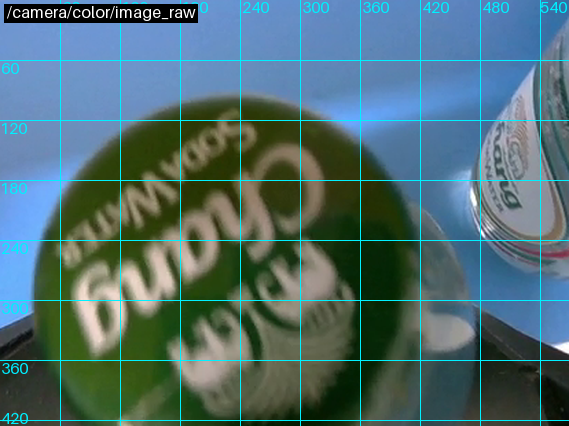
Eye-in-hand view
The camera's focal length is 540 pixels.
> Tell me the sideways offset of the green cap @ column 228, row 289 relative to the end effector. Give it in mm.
left 1 mm
